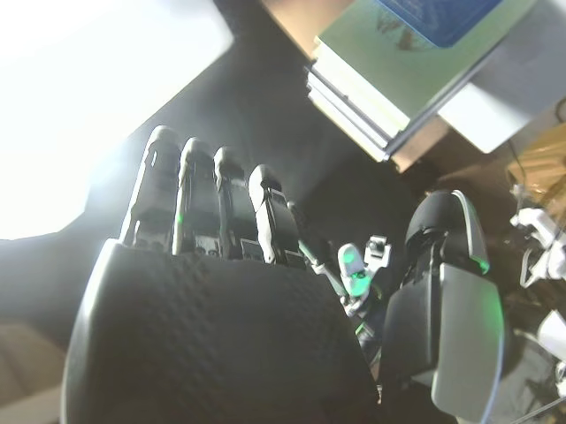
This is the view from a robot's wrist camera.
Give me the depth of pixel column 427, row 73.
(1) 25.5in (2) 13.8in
2
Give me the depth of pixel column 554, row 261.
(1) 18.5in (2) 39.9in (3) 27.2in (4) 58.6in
3
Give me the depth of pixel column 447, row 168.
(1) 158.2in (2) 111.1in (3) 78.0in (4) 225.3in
3
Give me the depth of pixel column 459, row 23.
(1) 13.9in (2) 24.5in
1
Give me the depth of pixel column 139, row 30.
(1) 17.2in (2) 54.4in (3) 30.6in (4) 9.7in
3
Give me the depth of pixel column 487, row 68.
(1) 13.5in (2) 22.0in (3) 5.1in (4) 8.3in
2
